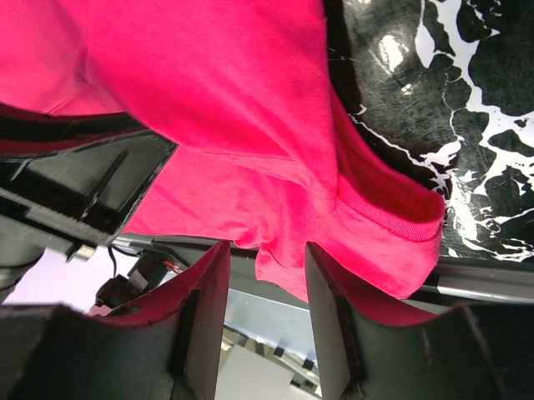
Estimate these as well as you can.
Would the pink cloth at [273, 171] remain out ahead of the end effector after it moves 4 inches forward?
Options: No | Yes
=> No
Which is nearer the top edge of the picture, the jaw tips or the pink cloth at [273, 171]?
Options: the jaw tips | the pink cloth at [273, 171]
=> the pink cloth at [273, 171]
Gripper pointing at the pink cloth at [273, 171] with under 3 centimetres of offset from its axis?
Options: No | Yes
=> Yes
